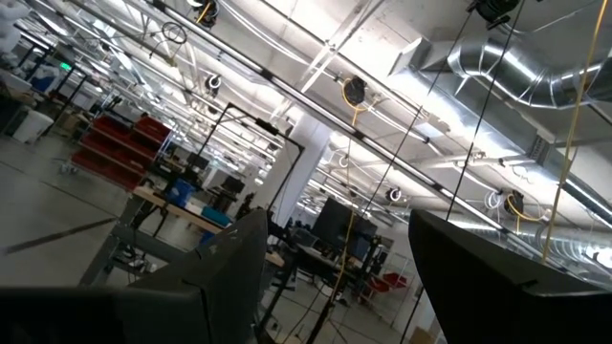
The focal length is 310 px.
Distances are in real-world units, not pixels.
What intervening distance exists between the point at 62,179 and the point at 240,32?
3.082 m

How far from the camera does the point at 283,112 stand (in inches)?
172.43

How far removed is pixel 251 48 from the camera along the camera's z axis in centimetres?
378.3

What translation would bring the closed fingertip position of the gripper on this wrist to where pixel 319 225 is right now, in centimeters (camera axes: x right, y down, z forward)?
(8.6, 41.4, 253.4)

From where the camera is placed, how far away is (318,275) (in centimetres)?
267.4

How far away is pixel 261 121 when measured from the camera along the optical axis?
310.8 cm

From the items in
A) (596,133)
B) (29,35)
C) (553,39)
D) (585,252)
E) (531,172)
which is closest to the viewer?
(553,39)

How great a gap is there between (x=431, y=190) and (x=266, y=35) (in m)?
2.656

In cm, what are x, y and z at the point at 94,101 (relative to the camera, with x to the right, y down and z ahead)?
(-317.9, -108.9, 455.1)

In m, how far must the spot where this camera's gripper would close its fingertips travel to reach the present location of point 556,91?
2.496

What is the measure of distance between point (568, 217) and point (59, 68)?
23.035ft

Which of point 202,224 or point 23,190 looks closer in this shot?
point 202,224

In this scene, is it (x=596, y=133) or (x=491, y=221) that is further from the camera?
(x=491, y=221)

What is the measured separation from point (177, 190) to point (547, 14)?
2.756 metres

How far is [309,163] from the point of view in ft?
11.365

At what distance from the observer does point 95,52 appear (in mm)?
4412

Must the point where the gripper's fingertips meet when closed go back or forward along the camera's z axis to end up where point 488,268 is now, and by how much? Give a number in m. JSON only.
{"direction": "back", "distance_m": 0.043}

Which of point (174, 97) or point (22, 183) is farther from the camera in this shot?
point (174, 97)

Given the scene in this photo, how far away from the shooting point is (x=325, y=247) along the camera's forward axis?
9.051ft

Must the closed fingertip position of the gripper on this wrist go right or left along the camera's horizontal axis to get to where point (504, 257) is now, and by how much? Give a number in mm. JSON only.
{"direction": "right", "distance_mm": 35}

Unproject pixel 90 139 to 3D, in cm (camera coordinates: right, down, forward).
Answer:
(-294.5, -47.5, 414.4)

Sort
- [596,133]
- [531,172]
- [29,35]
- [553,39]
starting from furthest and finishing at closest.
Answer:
1. [29,35]
2. [531,172]
3. [596,133]
4. [553,39]

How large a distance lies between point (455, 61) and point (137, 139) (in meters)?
3.927

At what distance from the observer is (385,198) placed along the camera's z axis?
551.8 cm

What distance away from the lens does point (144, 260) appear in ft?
7.882

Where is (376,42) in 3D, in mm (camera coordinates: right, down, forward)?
(629, -1232, 2866)

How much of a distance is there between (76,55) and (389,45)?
14.555 feet
